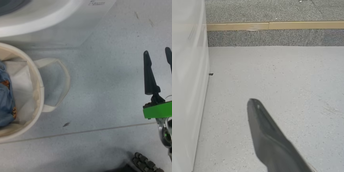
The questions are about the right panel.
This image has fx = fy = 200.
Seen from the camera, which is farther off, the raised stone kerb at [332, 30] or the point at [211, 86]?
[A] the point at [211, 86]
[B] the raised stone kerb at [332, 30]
[B] the raised stone kerb at [332, 30]
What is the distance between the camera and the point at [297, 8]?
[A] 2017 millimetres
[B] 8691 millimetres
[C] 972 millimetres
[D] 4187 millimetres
[C] 972 millimetres
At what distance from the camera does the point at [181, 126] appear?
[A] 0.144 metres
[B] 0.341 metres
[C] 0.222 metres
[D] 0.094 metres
[B] 0.341 metres
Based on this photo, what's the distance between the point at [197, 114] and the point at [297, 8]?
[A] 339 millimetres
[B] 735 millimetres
[B] 735 millimetres
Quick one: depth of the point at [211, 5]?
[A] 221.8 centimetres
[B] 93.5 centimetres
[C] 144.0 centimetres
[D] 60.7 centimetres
[B] 93.5 centimetres
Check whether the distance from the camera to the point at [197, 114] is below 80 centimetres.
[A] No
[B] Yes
[B] Yes
